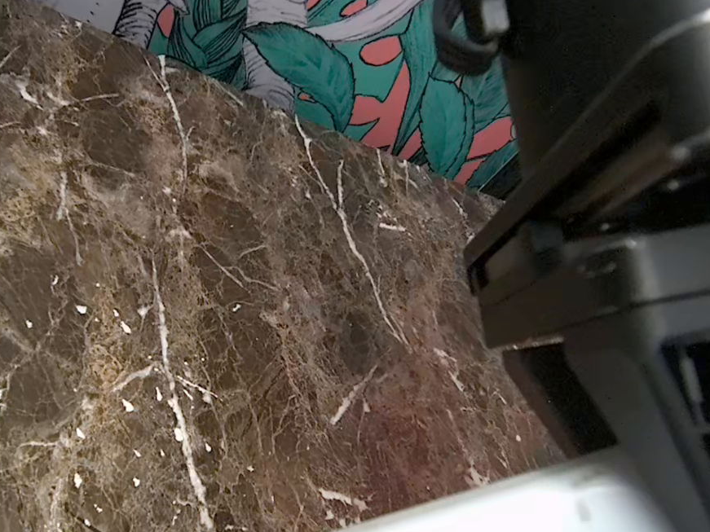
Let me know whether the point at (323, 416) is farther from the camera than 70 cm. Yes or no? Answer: No.
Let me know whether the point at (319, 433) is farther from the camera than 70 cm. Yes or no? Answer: No.
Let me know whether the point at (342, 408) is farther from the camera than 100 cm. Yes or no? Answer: No.
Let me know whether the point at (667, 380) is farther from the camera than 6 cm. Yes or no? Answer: Yes.
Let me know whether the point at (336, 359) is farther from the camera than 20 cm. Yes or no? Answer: Yes.
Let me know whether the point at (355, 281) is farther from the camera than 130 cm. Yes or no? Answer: No.
